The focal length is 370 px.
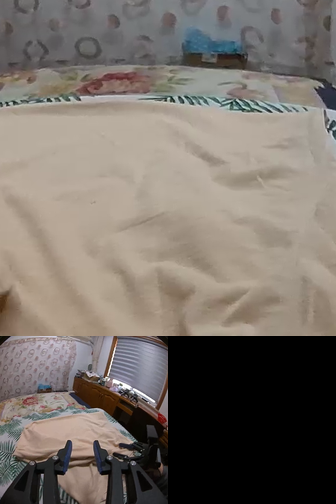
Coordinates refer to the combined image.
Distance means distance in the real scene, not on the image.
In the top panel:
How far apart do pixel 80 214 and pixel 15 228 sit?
39 mm

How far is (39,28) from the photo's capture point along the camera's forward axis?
1.993 m

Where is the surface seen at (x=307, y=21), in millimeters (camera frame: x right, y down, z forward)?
(783, -840, 1856)

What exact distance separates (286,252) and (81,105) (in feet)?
0.809

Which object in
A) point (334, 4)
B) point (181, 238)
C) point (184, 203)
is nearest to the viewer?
point (181, 238)

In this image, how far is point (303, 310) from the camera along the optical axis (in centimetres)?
13.1

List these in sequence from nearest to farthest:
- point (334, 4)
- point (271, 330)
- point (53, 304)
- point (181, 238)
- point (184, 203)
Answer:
point (271, 330), point (53, 304), point (181, 238), point (184, 203), point (334, 4)

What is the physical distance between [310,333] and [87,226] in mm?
127

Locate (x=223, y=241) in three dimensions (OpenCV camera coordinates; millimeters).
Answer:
(26, 33, 168)

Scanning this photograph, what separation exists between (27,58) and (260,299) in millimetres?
2254

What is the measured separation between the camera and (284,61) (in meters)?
1.974

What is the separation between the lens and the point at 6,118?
341 millimetres

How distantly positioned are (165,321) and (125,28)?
2047 millimetres

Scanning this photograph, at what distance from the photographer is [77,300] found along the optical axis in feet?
0.499

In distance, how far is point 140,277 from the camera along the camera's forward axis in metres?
0.160

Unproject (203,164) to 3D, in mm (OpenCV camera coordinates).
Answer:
(23, -3, 241)

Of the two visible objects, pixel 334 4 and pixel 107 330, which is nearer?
pixel 107 330

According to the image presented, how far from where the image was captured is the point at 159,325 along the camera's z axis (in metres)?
0.137

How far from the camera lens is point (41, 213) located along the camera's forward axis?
0.210 m

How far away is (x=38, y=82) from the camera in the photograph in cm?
132.6

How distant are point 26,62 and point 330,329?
228.7cm

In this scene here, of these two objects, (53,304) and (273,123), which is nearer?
(53,304)

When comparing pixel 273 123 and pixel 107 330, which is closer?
pixel 107 330
